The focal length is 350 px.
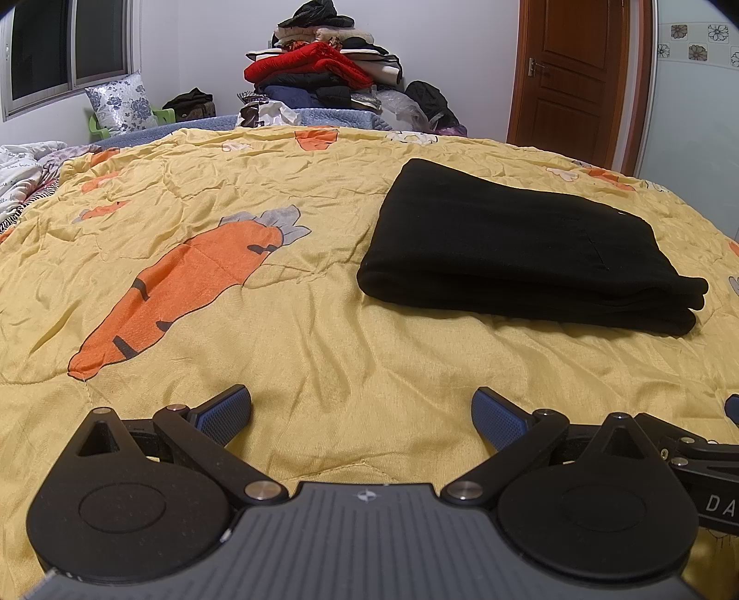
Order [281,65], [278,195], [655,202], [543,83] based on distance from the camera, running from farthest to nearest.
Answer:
[543,83] → [281,65] → [655,202] → [278,195]

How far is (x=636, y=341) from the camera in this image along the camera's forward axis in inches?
6.96

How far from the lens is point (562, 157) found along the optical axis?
0.605 metres

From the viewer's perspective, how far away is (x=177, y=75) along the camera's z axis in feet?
6.923

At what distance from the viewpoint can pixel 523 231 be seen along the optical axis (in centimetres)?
23.1

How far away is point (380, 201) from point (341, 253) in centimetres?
11.0

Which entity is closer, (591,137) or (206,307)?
(206,307)

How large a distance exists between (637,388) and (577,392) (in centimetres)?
4.6

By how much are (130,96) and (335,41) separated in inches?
53.79

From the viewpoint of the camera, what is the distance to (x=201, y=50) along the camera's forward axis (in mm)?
1980

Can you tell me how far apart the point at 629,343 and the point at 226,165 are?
520 millimetres

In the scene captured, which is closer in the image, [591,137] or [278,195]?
[278,195]

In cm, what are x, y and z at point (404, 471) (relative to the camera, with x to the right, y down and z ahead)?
(1.4, 6.3, 12.5)

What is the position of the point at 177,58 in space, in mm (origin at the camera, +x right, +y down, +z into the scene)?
(-1666, -2183, 2013)

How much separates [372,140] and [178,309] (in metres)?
0.528

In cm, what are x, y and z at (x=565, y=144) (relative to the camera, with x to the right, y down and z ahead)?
(147.3, -126.0, 206.6)

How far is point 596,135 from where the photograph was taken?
1.960m

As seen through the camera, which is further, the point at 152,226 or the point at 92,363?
the point at 152,226

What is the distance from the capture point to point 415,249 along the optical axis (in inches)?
7.51

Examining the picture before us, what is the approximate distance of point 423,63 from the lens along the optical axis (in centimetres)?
195.0

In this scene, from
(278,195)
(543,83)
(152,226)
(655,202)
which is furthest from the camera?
(543,83)

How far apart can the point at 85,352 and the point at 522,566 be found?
23.3 cm

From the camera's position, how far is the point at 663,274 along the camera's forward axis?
183mm
